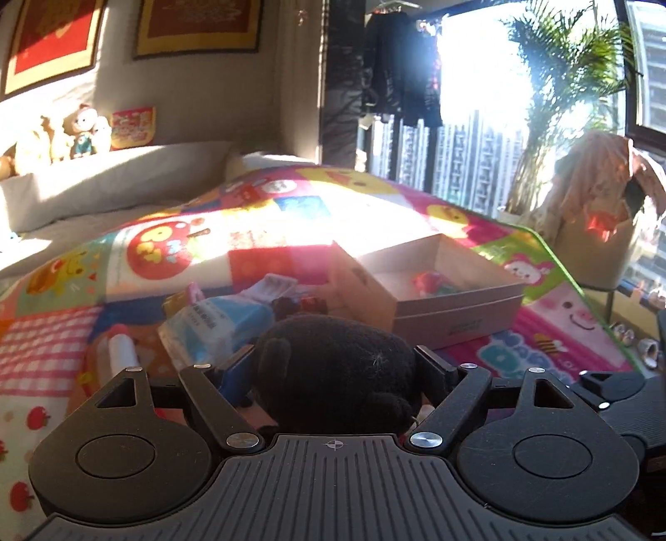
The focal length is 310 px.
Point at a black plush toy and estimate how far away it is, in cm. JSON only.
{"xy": [324, 374], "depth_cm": 11.8}
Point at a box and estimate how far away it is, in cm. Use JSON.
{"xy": [375, 286], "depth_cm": 31.7}
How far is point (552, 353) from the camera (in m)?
0.31
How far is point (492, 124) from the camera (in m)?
2.18
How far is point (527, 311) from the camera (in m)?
0.40
